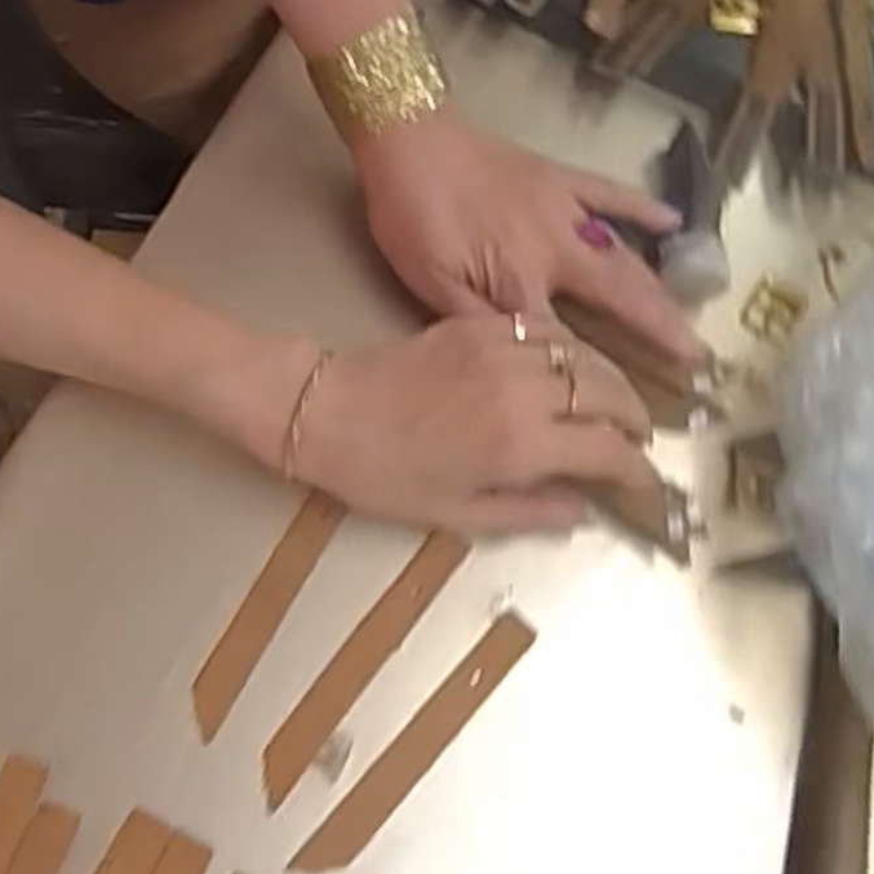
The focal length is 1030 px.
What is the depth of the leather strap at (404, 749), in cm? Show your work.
Opposite edges: (523, 619), (309, 873)
True size: about 12.7 cm
Size in the image = sqrt((523 - 309)^2 + (873 - 619)^2) = 332 px
Distance from the camera = focal length * true size / size in the image = 1030 * 12.7 / 332 = 39.4 cm
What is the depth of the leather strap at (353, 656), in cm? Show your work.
Opposite edges: (455, 538), (263, 791)
True size: about 12.4 cm
Size in the image = sqrt((455 - 263)^2 + (791 - 538)^2) = 318 px
Distance from the camera = focal length * true size / size in the image = 1030 * 12.4 / 318 = 40.2 cm
